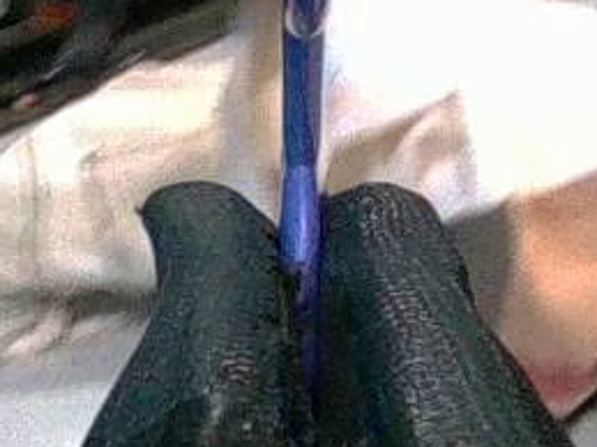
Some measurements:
estimated depth of pixel 273,397: 65 mm.
camera range to pixel 533,150: 302 mm.
depth of pixel 374,413: 65 mm.
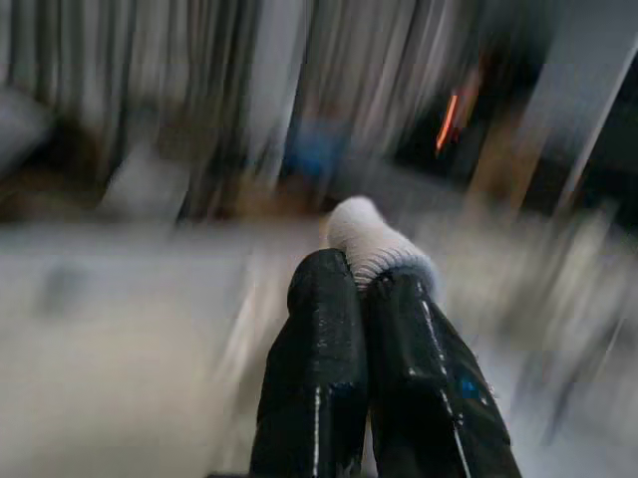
estimated depth of pixel 302,274: 78 mm.
camera range to pixel 366,304: 73 mm.
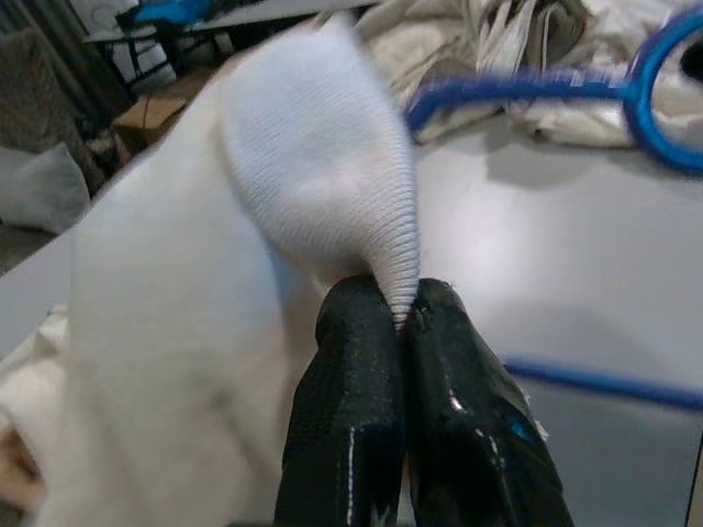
estimated depth of pixel 537,121: 456 mm.
camera range to pixel 283,293: 103 mm.
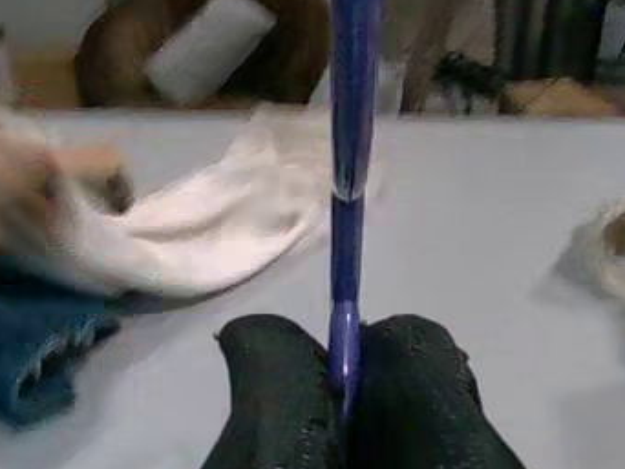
estimated depth of pixel 578,448: 307 mm.
camera range to pixel 10,230: 319 mm.
